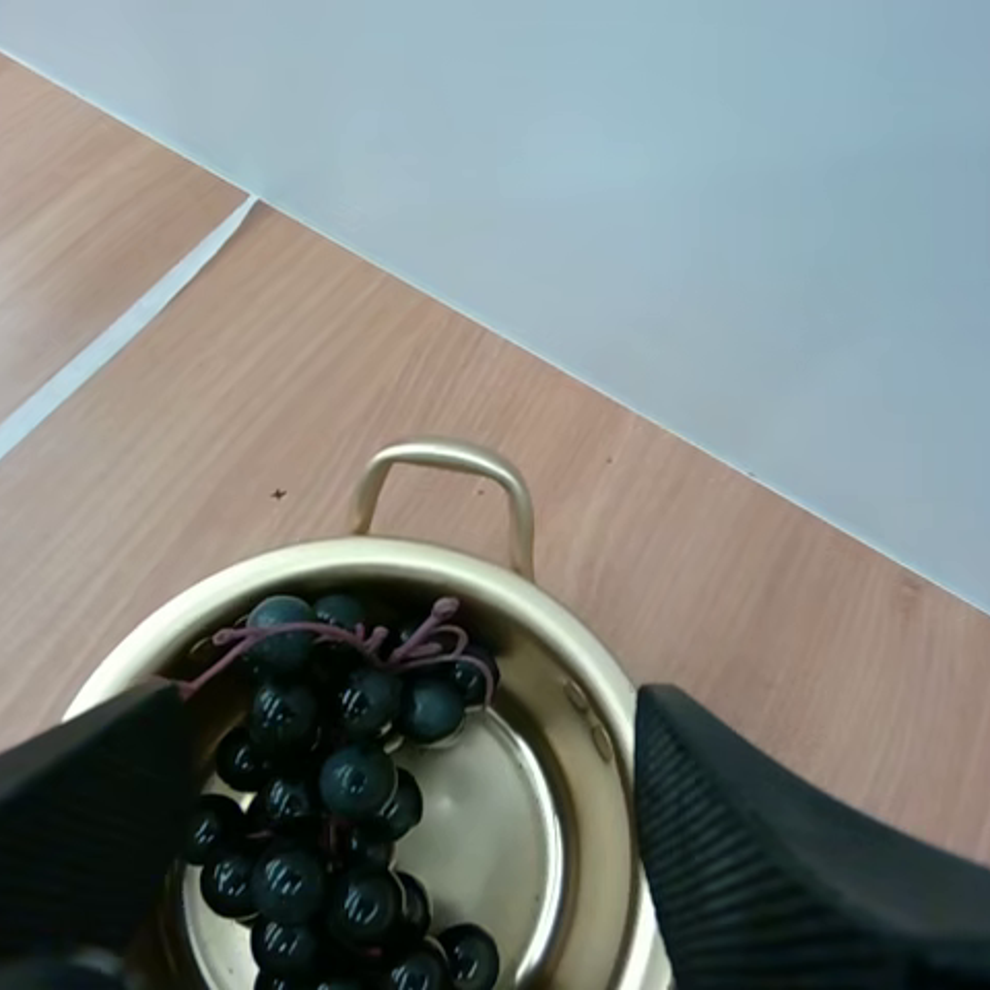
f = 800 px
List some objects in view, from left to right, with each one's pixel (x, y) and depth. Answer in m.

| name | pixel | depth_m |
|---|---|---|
| black grape bunch | [306, 863] | 0.194 |
| gold metal pot | [529, 640] | 0.228 |

